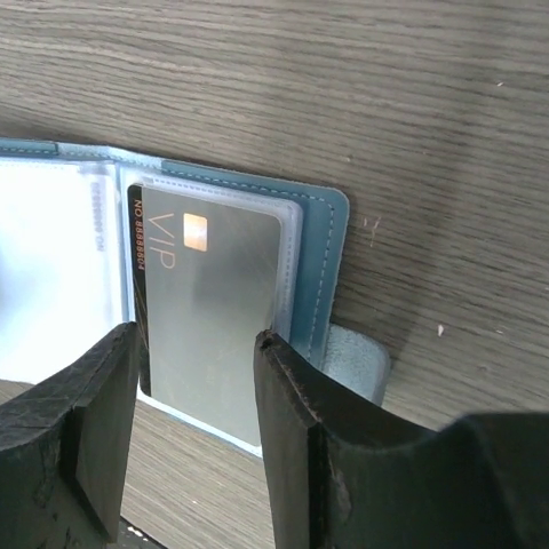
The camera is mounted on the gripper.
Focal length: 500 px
How far must the end effector move forward until its tips are level with the grey card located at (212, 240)?
Answer: 0.020 m
The gripper needs to line up with the grey card; what side-to-side move does that take?
Answer: right by 0.005 m
